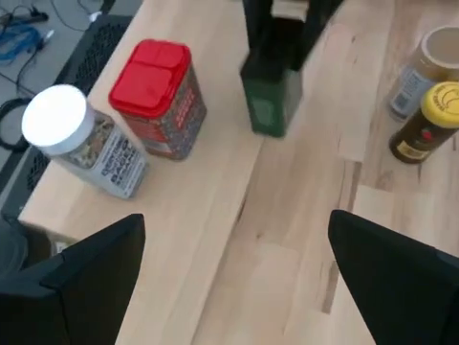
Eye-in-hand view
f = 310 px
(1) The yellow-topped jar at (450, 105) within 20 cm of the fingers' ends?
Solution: no
